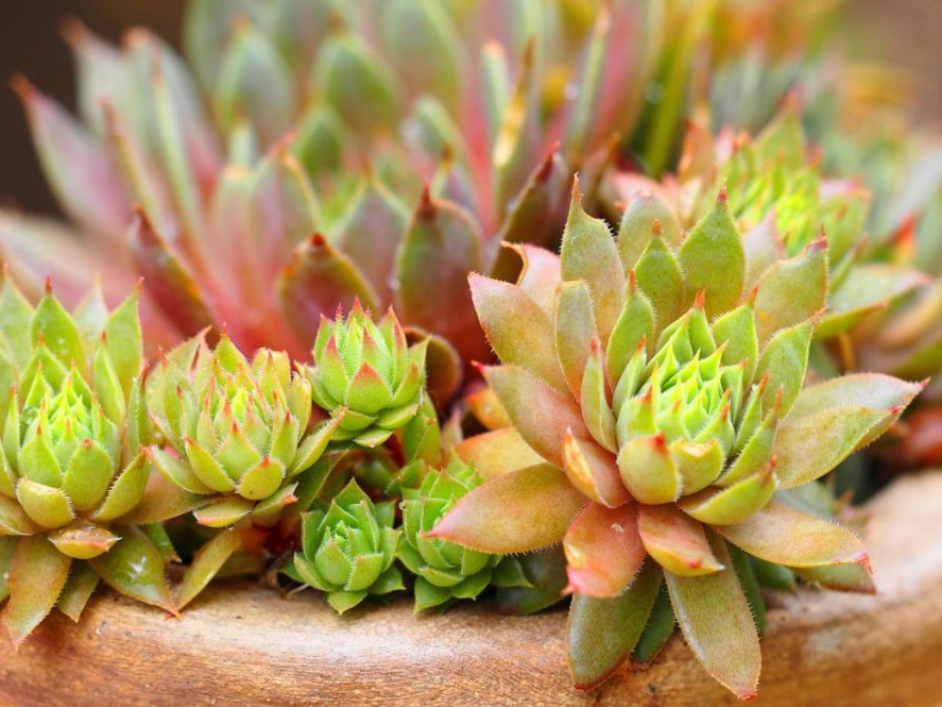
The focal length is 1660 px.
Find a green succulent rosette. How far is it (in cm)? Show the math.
Position in the image: (668, 440)
Opposite edges: (651, 226), (712, 675)
Apparent span = √((712 − 651)² + (675 − 226)²) = 453 px
True span ≈ 6.1 cm
Depth = focal length × true span ÷ apparent span = 1660 × 6.1 ÷ 453 = 22.4 cm
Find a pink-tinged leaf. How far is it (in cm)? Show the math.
Position in the image: (441, 274)
Opposite edges: (426, 191), (465, 355)
Apparent span = √((465 − 426)² + (355 − 191)²) = 169 px
True span ≈ 2.6 cm
Depth = focal length × true span ÷ apparent span = 1660 × 2.6 ÷ 169 = 25.5 cm
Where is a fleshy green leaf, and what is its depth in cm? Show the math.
Position in the image: (718, 623)
Opposite edges: (709, 538), (747, 699)
Apparent span = √((747 − 709)² + (699 − 538)²) = 165 px
True span ≈ 2.2 cm
Depth = focal length × true span ÷ apparent span = 1660 × 2.2 ÷ 165 = 22.1 cm
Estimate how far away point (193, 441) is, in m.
0.220
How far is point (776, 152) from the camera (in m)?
0.277
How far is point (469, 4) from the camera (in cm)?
31.7
